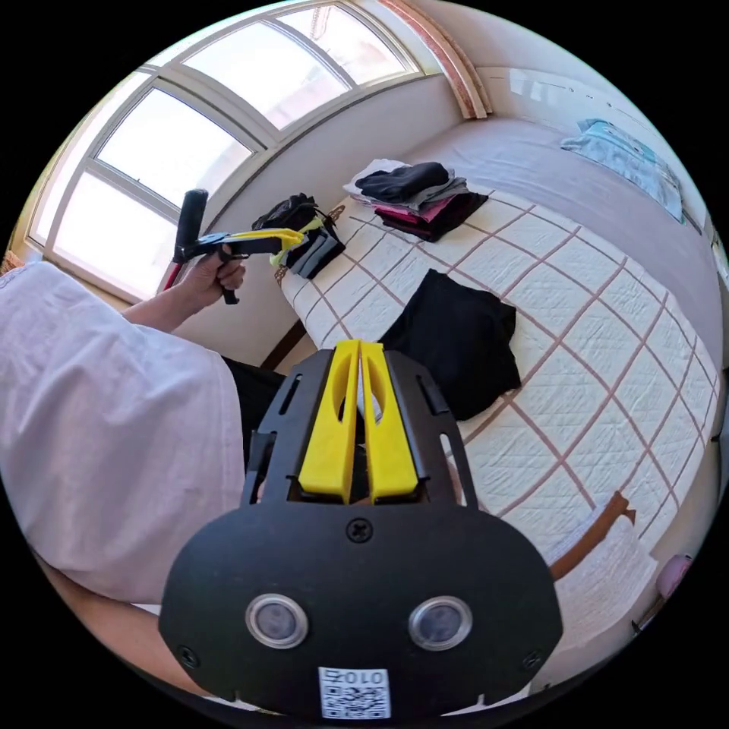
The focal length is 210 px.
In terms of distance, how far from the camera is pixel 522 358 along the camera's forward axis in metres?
0.381

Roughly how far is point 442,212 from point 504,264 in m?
0.268

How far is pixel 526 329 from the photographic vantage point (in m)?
0.390

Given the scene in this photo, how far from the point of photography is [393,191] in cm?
48.3

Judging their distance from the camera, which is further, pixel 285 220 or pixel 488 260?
pixel 285 220

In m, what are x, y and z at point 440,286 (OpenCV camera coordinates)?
(0.209, -0.226, 0.523)

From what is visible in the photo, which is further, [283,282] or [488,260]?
[283,282]

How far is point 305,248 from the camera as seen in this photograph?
30.27 inches

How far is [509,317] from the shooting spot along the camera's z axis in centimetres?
40.4

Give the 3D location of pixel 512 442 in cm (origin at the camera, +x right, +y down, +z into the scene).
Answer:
(29.3, 13.8, 34.1)

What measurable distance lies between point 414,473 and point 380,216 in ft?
3.008

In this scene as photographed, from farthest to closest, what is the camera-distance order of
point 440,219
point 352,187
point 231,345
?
point 231,345
point 352,187
point 440,219

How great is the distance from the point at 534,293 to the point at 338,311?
1.920 feet

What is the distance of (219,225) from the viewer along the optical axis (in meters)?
0.834

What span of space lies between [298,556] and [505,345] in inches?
18.70

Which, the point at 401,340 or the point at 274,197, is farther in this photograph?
the point at 274,197

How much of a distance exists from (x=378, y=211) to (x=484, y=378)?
28.37 inches

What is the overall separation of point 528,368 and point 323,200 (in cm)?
129.2

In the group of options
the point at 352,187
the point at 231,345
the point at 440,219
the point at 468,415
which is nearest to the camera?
the point at 468,415

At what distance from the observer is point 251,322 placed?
1404 mm

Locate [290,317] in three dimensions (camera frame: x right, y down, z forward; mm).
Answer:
(-549, -404, 1529)

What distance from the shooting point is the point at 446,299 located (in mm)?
503

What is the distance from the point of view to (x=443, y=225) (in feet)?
1.835
